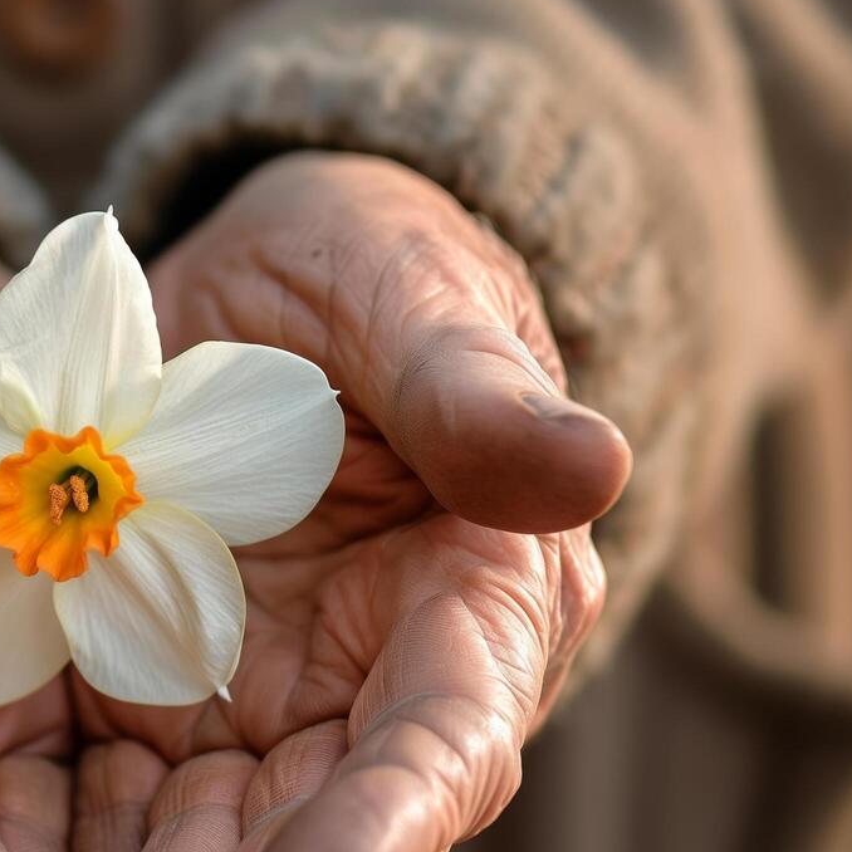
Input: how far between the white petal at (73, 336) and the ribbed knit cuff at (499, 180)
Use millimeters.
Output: 81 millimetres
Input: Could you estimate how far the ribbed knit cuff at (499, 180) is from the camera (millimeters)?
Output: 406 millimetres
